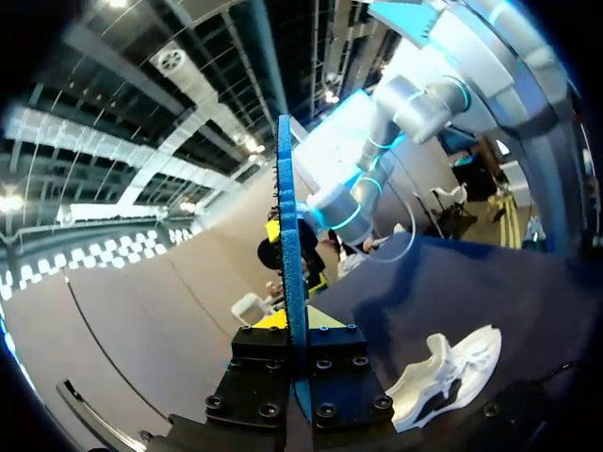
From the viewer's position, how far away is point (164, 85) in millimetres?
2462

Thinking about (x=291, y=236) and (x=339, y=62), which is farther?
(x=339, y=62)

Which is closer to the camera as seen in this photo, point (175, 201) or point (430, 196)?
point (430, 196)

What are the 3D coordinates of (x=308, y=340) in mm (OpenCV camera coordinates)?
(4, 46, 75)

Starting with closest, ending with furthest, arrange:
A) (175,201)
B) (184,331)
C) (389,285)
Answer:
(389,285) → (184,331) → (175,201)

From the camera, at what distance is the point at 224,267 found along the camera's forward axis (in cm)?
261.3

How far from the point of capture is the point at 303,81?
4.681 metres

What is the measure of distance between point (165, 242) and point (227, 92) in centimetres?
496.0

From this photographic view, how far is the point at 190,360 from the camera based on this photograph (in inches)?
57.27

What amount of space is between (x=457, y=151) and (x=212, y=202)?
710.8 cm

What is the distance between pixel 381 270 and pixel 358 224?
0.425m

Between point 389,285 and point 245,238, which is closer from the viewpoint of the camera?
point 389,285

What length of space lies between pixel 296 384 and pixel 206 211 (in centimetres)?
746.8

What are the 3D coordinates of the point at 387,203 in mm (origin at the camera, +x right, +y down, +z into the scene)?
(1044, -322, 2188)

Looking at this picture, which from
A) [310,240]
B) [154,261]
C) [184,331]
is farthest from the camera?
[154,261]

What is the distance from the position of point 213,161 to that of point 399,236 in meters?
6.230

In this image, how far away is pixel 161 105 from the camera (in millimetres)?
2807

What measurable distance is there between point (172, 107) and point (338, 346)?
4.859 m

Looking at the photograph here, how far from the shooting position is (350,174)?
6.280 feet

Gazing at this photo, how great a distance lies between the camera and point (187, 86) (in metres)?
2.622

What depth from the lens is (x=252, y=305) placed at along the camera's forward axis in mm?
2519

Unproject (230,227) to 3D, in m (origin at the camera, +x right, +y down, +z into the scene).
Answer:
(-0.960, -0.050, 2.652)

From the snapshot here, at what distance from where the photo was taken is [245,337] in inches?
2.92
